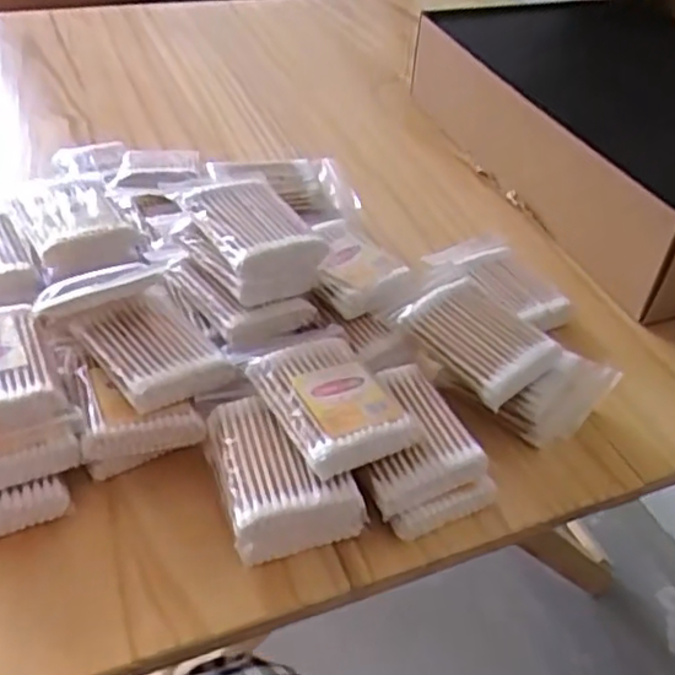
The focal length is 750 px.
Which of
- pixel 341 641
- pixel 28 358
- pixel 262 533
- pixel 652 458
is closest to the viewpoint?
pixel 262 533

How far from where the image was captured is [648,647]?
0.880 metres

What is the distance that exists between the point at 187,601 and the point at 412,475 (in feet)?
0.366

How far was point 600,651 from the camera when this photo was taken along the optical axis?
2.878ft

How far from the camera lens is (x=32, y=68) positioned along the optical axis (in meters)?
0.706

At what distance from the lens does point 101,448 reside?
1.133 feet

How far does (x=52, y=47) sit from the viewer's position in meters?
0.710

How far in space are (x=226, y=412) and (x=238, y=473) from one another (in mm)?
35

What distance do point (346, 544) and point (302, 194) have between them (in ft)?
0.763

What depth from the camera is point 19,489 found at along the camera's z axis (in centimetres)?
33.9

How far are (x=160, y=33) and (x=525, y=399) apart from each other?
540 mm

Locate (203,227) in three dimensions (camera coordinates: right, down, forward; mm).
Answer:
(-71, -58, 398)

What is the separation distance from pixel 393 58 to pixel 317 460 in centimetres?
49.8

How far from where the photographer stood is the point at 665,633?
2.909ft

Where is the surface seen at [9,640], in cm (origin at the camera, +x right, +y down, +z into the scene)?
(-13.2, 12.1, 30.4)

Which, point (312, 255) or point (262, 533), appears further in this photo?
point (312, 255)

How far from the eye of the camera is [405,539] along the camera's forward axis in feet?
1.141

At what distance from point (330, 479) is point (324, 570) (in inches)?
1.79

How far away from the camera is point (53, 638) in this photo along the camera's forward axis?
30.5cm

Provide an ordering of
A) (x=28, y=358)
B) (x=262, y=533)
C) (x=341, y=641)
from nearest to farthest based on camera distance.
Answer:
(x=262, y=533) < (x=28, y=358) < (x=341, y=641)

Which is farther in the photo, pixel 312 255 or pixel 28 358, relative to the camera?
pixel 312 255

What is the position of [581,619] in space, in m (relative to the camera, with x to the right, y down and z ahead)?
(0.290, 0.335, 0.892)

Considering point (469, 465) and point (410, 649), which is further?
point (410, 649)
